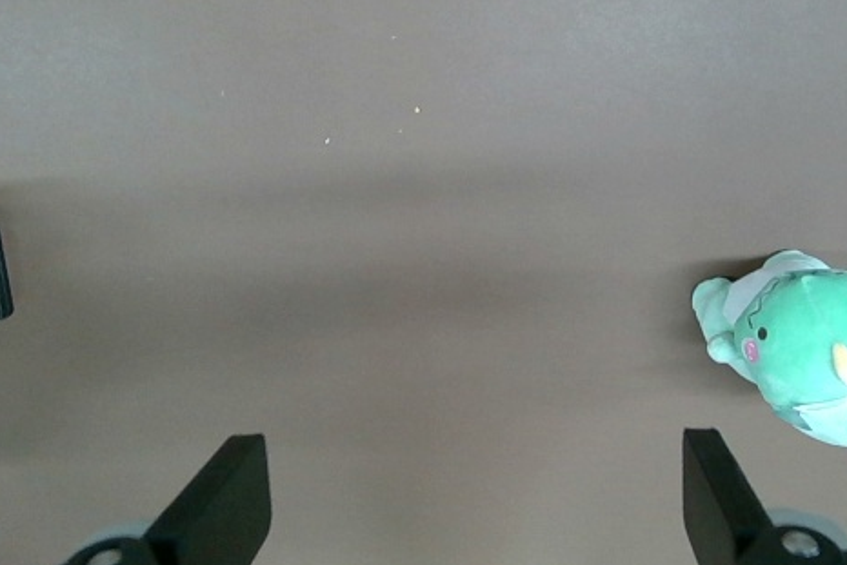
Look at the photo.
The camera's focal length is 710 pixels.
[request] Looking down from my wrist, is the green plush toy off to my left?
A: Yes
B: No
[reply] B: No
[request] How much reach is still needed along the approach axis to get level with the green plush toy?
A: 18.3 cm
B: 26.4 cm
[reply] B: 26.4 cm
